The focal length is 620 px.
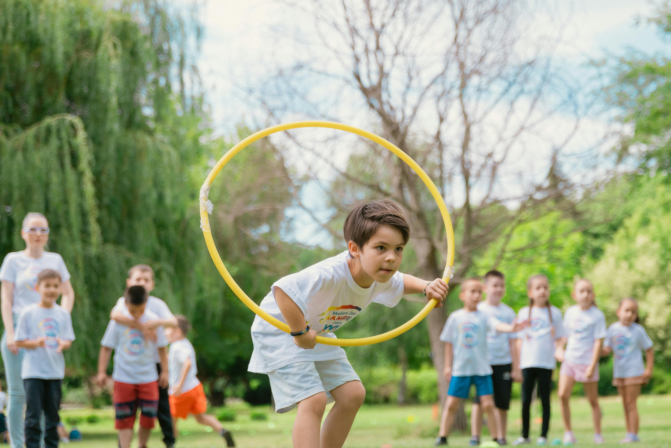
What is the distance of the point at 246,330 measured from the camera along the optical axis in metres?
23.0

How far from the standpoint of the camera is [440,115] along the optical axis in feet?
32.3

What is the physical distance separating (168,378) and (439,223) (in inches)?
211

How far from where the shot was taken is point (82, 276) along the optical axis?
33.8 ft

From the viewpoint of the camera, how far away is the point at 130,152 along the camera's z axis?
38.0 feet

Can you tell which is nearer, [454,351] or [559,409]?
[454,351]

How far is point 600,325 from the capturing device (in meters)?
7.18

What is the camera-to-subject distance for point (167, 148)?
11914 millimetres

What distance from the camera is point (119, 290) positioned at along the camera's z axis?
421 inches

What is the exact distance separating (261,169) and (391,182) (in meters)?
2.45

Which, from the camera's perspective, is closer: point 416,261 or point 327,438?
point 327,438

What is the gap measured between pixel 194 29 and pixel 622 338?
10064mm

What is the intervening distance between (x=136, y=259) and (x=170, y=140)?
9.43 feet

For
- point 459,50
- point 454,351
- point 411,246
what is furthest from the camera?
point 411,246

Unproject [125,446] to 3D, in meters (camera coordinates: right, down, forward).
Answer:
(-1.92, 2.02, 5.64)

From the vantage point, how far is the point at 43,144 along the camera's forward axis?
1028 cm

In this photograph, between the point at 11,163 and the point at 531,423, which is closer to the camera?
the point at 11,163

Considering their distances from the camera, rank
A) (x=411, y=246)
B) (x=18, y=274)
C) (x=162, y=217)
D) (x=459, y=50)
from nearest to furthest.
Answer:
(x=18, y=274), (x=459, y=50), (x=162, y=217), (x=411, y=246)

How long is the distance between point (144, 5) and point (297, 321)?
36.0 ft

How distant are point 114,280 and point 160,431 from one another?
17.5ft

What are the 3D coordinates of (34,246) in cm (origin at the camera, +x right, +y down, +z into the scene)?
(-281, 21, 577)

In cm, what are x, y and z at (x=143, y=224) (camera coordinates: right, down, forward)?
(-367, 1, 1186)

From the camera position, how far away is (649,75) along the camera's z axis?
11305mm
